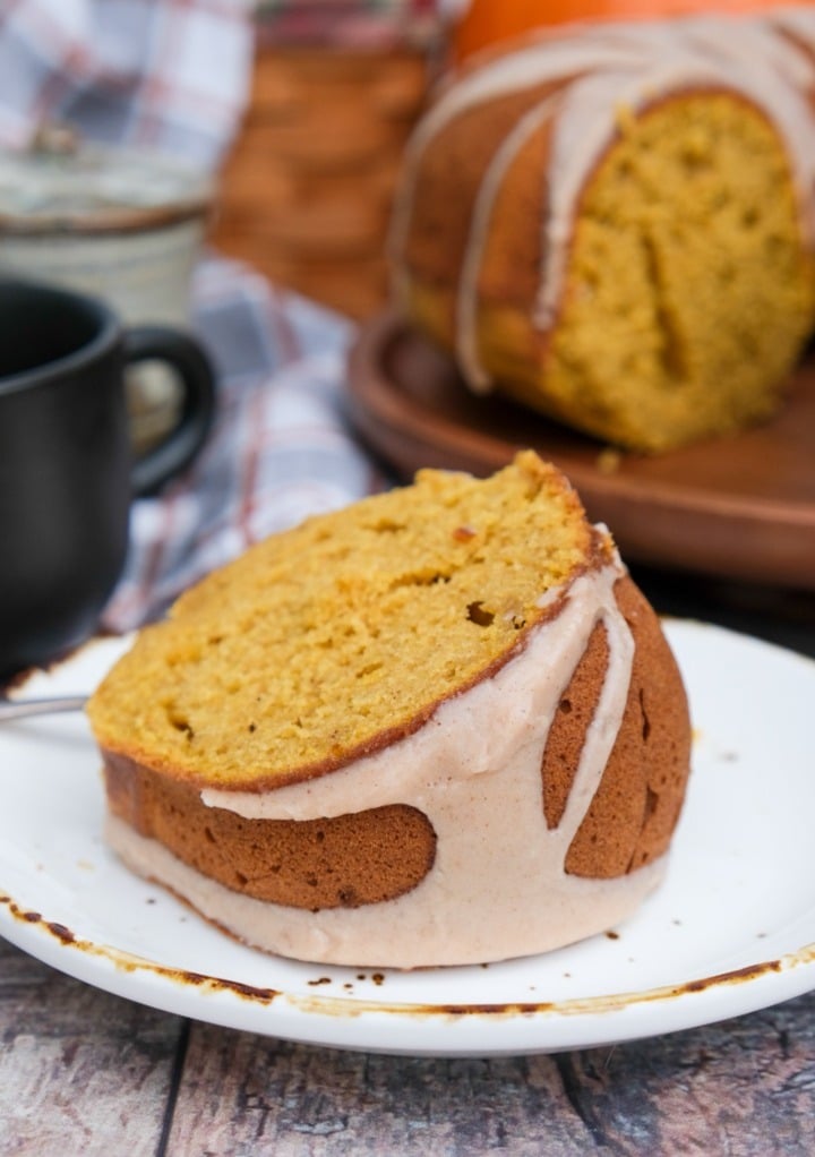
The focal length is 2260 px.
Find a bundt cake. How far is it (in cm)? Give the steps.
Location: (403, 729)
Opposite edges: (108, 785), (681, 683)
Size in the image = √((681 - 108)² + (785 - 683)²) = 582 px
Physical size ≈ 9.5 cm
Distance = focal length × physical size / size in the image = 2260 × 9.5 / 582 = 36.9 cm
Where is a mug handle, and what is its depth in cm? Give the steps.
Location: (190, 409)
Opposite edges: (170, 477), (174, 330)
Size in the image = √((174 - 170)² + (477 - 330)²) = 147 px
Physical size ≈ 3.7 cm
Distance = focal length × physical size / size in the image = 2260 × 3.7 / 147 = 56.9 cm
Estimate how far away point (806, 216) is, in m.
0.646
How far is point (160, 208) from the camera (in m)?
0.616
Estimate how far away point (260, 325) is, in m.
0.727
